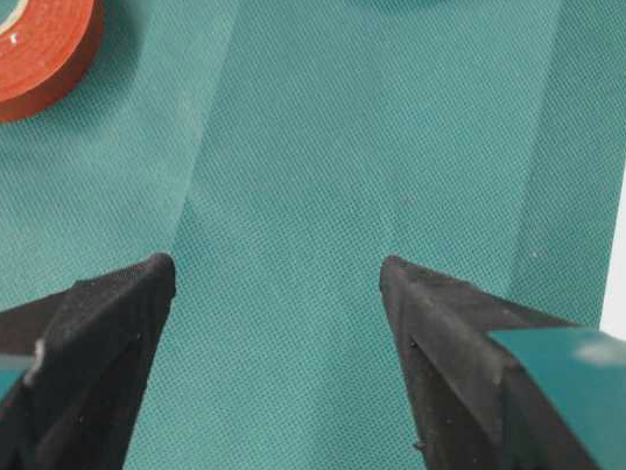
How far does the red roll near (8,35) lie from the point of view of this shot?
A: 0.107m
B: 0.455m
C: 0.221m
=> C
checking depth order, the surface at (470,381) or the surface at (366,148) nearer the camera?
A: the surface at (366,148)
B: the surface at (470,381)
=> B
So how far away from us is the surface at (267,302) in this picture?
A: 0.238m
B: 0.601m
C: 0.378m
=> A
At what distance from the camera does the surface at (570,273) appear?
A: 0.251m
B: 0.408m
=> A
